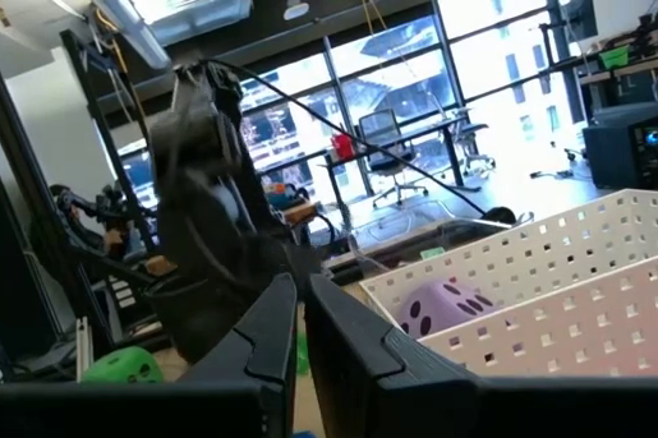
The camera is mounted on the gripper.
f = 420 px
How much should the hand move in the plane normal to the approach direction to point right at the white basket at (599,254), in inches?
12.7in right; 4.5in down

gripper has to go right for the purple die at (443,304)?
yes

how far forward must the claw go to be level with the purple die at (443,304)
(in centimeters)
20.7cm

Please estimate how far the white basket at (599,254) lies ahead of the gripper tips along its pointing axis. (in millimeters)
284mm

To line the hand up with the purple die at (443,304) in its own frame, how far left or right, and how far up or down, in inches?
5.3in right; 4.9in down

